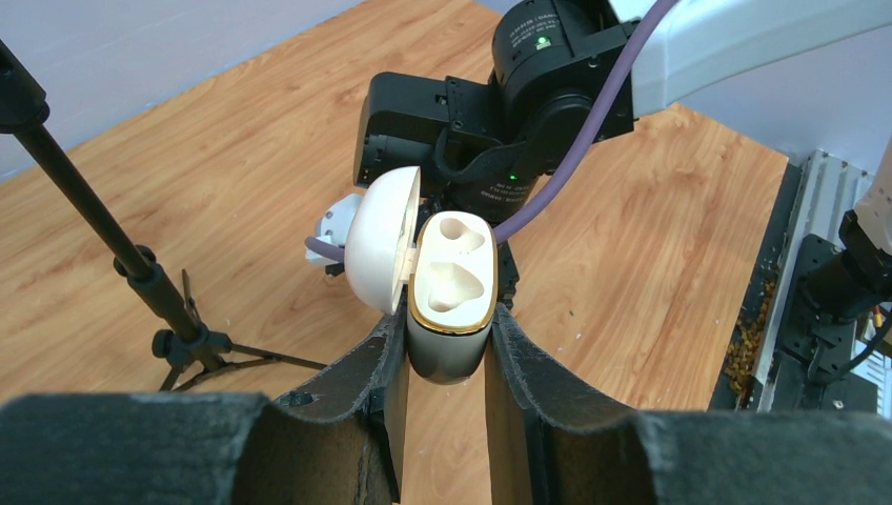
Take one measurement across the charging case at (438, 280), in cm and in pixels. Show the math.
Actual size ≈ 4.9 cm
Opposite edges: (367, 190), (485, 339)
Size in the image = √((485 − 367)² + (339 − 190)²) = 190 px
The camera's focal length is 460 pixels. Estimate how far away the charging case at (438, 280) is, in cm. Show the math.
Depth = focal length × actual size ÷ size in the image = 460 × 4.9 ÷ 190 = 11.9 cm
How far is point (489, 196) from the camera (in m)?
0.291
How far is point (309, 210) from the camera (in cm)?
49.8
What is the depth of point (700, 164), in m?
0.643
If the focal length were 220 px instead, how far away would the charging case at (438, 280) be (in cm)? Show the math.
Depth = focal length × actual size ÷ size in the image = 220 × 4.9 ÷ 190 = 5.7 cm
